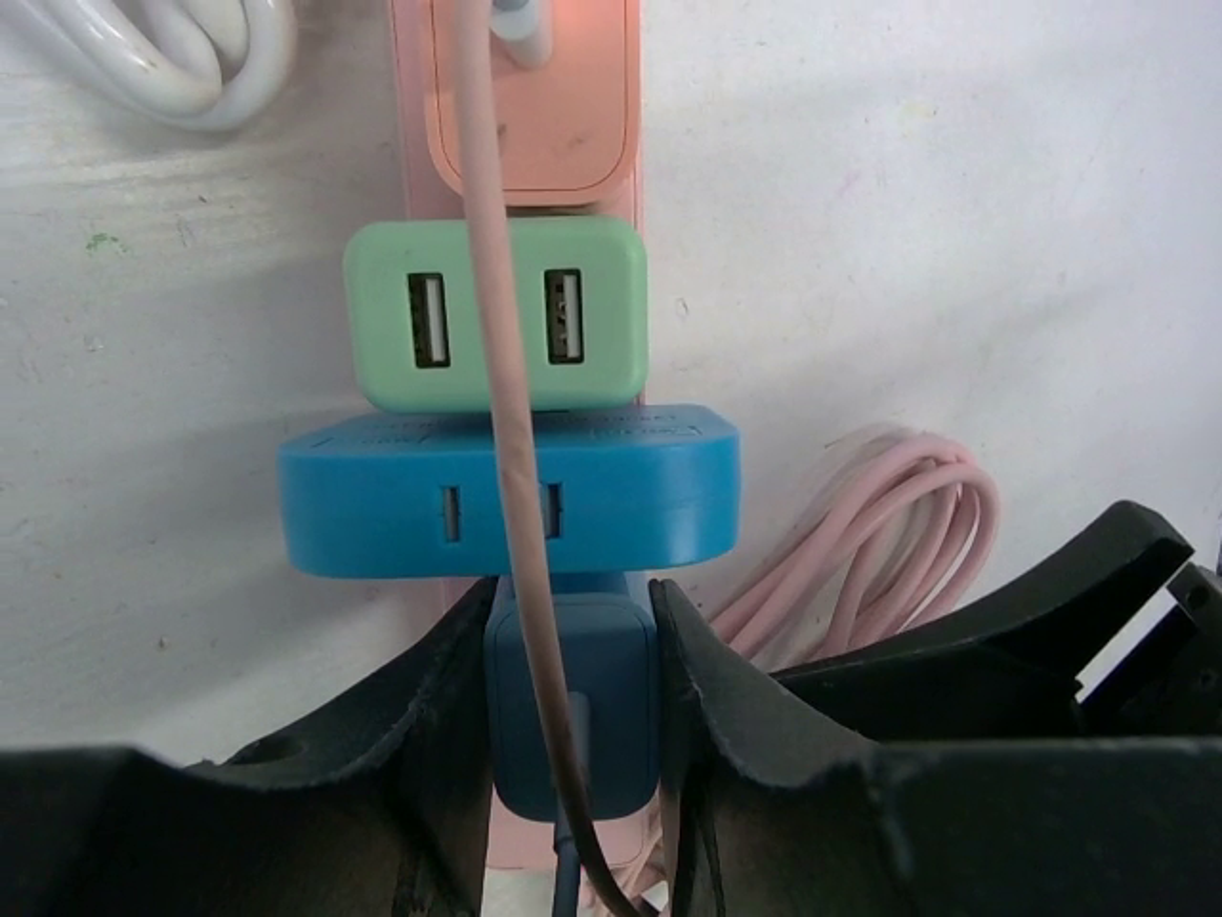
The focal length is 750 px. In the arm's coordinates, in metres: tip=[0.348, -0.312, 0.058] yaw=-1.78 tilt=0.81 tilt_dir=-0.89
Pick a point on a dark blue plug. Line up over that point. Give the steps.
Dark blue plug: pixel (596, 736)
Going straight down, the gripper lands at: (486, 526)
Gap right in the image ≈ -0.017 m, ignoring height (the point only appears right of the landing spot because of the viewpoint)
Gap up in the image ≈ -0.010 m
Image right, in the arm's axes = (cos(yaw), sin(yaw)) = (cos(-1.78), sin(-1.78)) = (-0.208, -0.978)
Image up, in the arm's axes = (-sin(yaw), cos(yaw)) = (0.978, -0.208)
Move = gap right * image right + gap up * image up = -0.017 * (-0.208, -0.978) + (-0.010) * (0.978, -0.208) = (-0.006, 0.019) m
Goal = tip + move = (0.348, -0.312) + (-0.006, 0.019) = (0.342, -0.293) m
Length of the move = sqrt((-0.006)^2 + 0.019^2) = 0.01992 m
Lined up to begin with (within 0.02 m)? 0.01992 < 0.02, so yes
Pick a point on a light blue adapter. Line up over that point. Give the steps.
Light blue adapter: pixel (382, 501)
Going straight down, the gripper lands at: (486, 526)
Gap right in the image ≈ -0.042 m
Gap up in the image ≈ 0.029 m
Image right, in the arm's axes = (cos(yaw), sin(yaw)) = (cos(-1.78), sin(-1.78)) = (-0.208, -0.978)
Image up, in the arm's axes = (-sin(yaw), cos(yaw)) = (0.978, -0.208)
Move = gap right * image right + gap up * image up = -0.042 * (-0.208, -0.978) + 0.029 * (0.978, -0.208) = (0.037, 0.035) m
Goal = tip + move = (0.348, -0.312) + (0.037, 0.035) = (0.385, -0.277) m
Length of the move = sqrt(0.037^2 + 0.035^2) = 0.051 m
Lined up to begin with (within 0.02 m)? 0.051 >= 0.02, so no
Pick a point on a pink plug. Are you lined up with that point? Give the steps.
Pink plug: pixel (535, 96)
Going straight down, the gripper lands at: (486, 526)
Gap right in the image ≈ -0.015 m, ignoring height (the point only appears right of the landing spot because of the viewpoint)
Gap up in the image ≈ 0.086 m
Image right, in the arm's axes = (cos(yaw), sin(yaw)) = (cos(-1.78), sin(-1.78)) = (-0.208, -0.978)
Image up, in the arm's axes = (-sin(yaw), cos(yaw)) = (0.978, -0.208)
Move = gap right * image right + gap up * image up = -0.015 * (-0.208, -0.978) + 0.086 * (0.978, -0.208) = (0.087, -0.003) m
Goal = tip + move = (0.348, -0.312) + (0.087, -0.003) = (0.435, -0.315) m
Length of the move = sqrt(0.087^2 + (-0.003)^2) = 0.087 m
Lined up (within 0.02 m)? 0.087 >= 0.02, so no
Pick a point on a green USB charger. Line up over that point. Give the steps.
Green USB charger: pixel (396, 352)
Going straight down, the gripper lands at: (486, 526)
Gap right in the image ≈ -0.038 m
Gap up in the image ≈ 0.049 m
Image right, in the arm's axes = (cos(yaw), sin(yaw)) = (cos(-1.78), sin(-1.78)) = (-0.208, -0.978)
Image up, in the arm's axes = (-sin(yaw), cos(yaw)) = (0.978, -0.208)
Move = gap right * image right + gap up * image up = -0.038 * (-0.208, -0.978) + 0.049 * (0.978, -0.208) = (0.056, 0.027) m
Goal = tip + move = (0.348, -0.312) + (0.056, 0.027) = (0.404, -0.285) m
Length of the move = sqrt(0.056^2 + 0.027^2) = 0.062 m
Lined up to begin with (within 0.02 m)? 0.062 >= 0.02, so no
